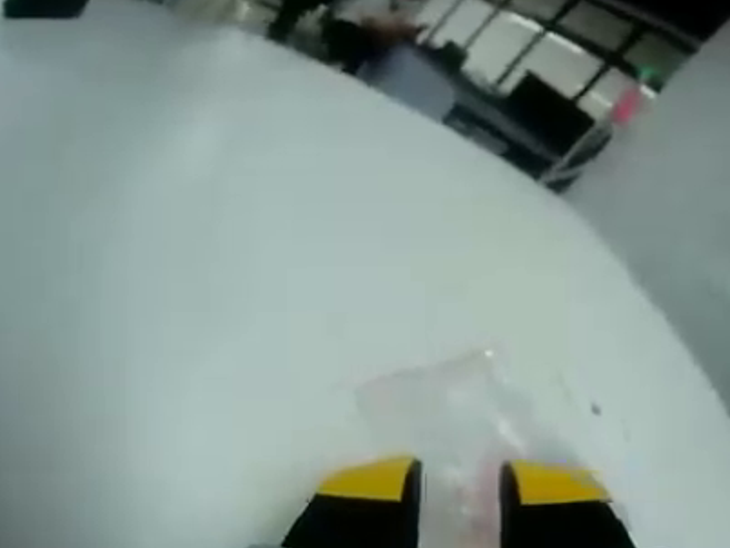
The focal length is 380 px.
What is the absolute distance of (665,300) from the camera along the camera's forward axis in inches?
68.25

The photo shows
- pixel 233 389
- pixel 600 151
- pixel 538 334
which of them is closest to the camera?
pixel 233 389

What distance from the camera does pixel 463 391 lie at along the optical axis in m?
0.18

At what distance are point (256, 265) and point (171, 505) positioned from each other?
10.8 centimetres

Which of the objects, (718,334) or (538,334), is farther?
(718,334)

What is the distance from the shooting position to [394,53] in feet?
7.23

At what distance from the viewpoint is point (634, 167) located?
78.25 inches

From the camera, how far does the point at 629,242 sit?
6.498ft

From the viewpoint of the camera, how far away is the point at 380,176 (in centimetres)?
31.3

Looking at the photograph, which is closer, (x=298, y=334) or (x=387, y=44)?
(x=298, y=334)

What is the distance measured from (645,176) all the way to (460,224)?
2.38 m

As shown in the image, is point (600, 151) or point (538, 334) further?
point (600, 151)

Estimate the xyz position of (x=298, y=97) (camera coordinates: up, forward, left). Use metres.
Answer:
(0.174, 0.353, 0.073)

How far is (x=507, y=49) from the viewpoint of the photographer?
355.6 centimetres

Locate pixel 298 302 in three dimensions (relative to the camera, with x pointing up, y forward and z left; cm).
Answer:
(-1.2, 16.6, 2.9)

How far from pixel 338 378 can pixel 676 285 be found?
2.35 m

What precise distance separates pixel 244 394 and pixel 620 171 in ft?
8.81

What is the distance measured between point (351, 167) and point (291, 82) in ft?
0.54

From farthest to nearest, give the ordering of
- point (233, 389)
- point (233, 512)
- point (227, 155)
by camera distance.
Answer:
point (227, 155)
point (233, 389)
point (233, 512)

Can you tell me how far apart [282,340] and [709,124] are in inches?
108.25

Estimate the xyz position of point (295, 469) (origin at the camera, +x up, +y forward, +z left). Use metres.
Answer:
(-0.061, 0.111, 0.025)

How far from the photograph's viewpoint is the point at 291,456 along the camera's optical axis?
11.4 centimetres

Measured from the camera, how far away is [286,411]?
126 millimetres
